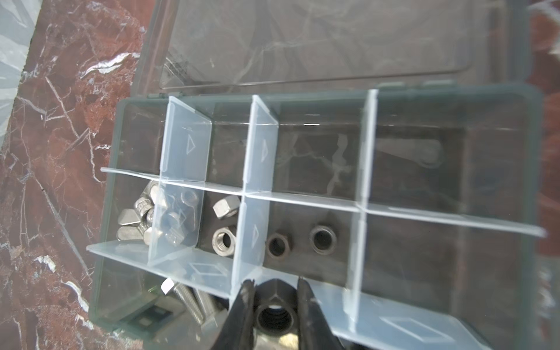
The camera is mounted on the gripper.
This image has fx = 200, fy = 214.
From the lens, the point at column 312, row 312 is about 71 mm away.
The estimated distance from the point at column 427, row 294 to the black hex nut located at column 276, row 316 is 117 mm.
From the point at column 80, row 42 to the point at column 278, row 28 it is 321 mm.
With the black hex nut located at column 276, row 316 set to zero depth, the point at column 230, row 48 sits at 112 mm.
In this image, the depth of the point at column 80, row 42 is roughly 299 mm.
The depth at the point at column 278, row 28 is 193 mm.
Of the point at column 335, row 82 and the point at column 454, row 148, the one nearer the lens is the point at column 454, row 148.
